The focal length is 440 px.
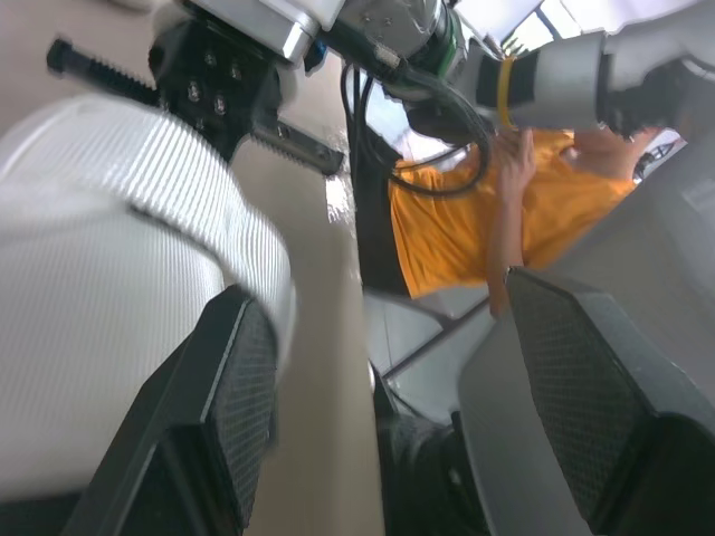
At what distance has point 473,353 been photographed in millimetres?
345

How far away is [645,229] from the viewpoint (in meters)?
0.248

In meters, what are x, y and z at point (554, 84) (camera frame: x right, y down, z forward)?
(0.138, -0.127, 0.312)

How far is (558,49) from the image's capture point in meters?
0.315

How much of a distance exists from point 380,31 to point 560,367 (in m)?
0.227

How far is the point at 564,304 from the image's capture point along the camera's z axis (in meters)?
0.078

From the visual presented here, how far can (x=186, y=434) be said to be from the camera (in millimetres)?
59

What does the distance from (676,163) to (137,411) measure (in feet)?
0.948

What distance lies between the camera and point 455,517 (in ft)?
1.034

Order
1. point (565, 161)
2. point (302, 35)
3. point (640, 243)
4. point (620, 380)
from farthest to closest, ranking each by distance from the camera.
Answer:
point (565, 161)
point (640, 243)
point (302, 35)
point (620, 380)

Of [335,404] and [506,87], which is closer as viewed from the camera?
[335,404]

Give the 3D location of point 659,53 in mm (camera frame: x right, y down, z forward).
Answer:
(187, -131, 275)

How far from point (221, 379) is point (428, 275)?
3.145 feet

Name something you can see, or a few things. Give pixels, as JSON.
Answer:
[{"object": "white woven strap", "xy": [123, 279]}]

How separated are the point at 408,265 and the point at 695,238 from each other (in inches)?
30.53

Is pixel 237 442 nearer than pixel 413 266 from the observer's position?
Yes

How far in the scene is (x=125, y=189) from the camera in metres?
0.093

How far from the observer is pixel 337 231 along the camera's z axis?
1.129 feet
